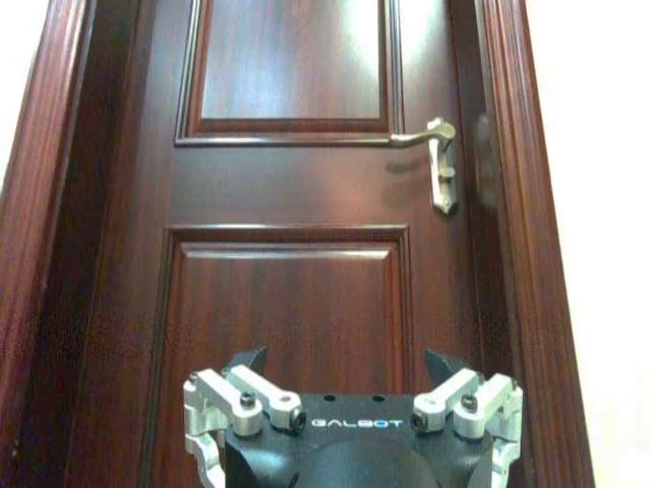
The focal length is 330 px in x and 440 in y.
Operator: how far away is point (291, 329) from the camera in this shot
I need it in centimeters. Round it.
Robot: 57 centimeters
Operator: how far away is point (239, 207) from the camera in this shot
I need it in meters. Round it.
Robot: 0.61 meters
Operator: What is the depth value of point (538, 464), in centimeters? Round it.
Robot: 42 centimeters
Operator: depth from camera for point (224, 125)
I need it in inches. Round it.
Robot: 25 inches
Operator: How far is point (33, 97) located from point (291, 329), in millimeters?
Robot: 502 millimeters
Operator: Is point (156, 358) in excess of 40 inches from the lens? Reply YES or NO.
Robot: NO
